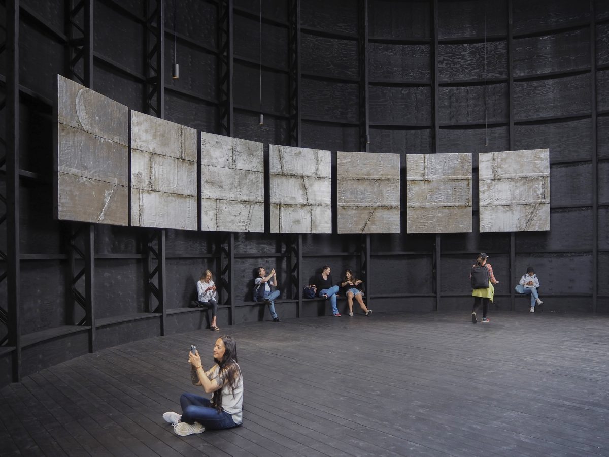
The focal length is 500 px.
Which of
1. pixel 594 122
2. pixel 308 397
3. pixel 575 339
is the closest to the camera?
pixel 308 397

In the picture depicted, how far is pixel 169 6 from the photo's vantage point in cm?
1128

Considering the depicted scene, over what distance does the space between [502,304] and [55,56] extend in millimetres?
12619

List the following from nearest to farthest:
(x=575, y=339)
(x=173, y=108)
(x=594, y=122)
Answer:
(x=575, y=339) < (x=173, y=108) < (x=594, y=122)

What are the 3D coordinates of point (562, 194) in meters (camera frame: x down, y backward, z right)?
(-0.95, -14.06, 7.28)

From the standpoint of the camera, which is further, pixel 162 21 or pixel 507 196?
pixel 507 196

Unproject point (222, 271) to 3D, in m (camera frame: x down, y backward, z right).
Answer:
(1.06, -12.12, -2.00)

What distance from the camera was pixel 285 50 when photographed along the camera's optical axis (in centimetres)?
1375

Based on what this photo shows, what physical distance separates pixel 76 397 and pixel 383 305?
979cm

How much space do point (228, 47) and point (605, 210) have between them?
10.9m

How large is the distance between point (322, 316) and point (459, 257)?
14.9ft

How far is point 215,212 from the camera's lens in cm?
1135

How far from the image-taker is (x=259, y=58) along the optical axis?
43.3ft

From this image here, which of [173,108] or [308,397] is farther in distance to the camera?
[173,108]

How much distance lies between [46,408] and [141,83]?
7287 mm

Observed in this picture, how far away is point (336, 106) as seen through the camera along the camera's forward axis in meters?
14.4

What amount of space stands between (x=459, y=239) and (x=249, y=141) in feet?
22.6

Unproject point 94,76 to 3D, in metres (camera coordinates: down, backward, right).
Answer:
(-2.83, -9.28, -3.93)

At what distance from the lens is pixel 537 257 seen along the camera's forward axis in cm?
1426

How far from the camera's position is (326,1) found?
14.4m

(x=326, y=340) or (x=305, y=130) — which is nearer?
(x=326, y=340)

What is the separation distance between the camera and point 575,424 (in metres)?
4.85

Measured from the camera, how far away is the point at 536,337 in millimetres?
9625
